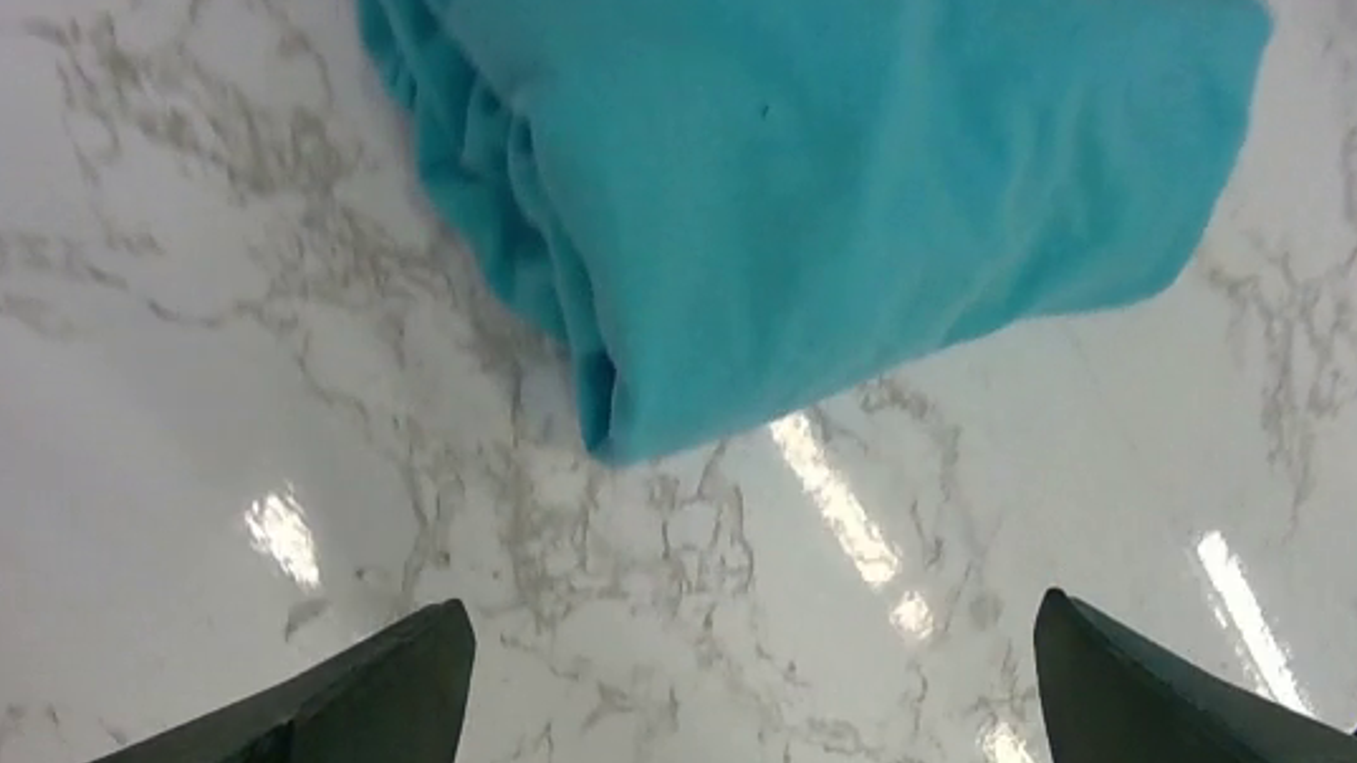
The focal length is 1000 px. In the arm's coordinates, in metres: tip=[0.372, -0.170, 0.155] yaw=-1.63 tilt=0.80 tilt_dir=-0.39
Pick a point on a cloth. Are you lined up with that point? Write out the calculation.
Cloth: pixel (769, 142)
Where the gripper would land, going straight down: (594, 494)
Error right in the picture ≈ 0.032 m
Error up in the picture ≈ 0.088 m
Picture right, in the arm's axes = (cos(yaw), sin(yaw)) = (cos(-1.63), sin(-1.63)) = (-0.059, -0.998)
Picture up, in the arm's axes = (-sin(yaw), cos(yaw)) = (0.998, -0.059)
Move = error right × picture right + error up × picture up = 0.032 × (-0.059, -0.998) + 0.088 × (0.998, -0.059) = (0.086, -0.037) m
Target = tip + move = (0.372, -0.170) + (0.086, -0.037) = (0.458, -0.207) m
Length of the move = √(0.086² + (-0.037)²) = 0.094 m
Lined up (within 0.02 m)? 0.094 ≥ 0.02, so no
